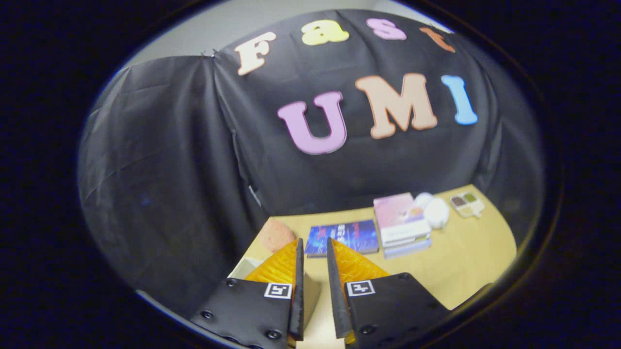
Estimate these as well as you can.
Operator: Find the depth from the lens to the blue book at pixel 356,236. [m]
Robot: 0.521 m
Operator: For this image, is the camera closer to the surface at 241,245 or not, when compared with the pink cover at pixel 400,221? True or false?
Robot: false
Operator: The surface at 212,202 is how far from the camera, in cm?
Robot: 67.7 cm
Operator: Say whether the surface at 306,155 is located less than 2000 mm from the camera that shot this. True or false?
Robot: true
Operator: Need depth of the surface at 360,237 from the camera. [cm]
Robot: 51.2 cm
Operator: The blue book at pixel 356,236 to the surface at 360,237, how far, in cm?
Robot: 1.4 cm
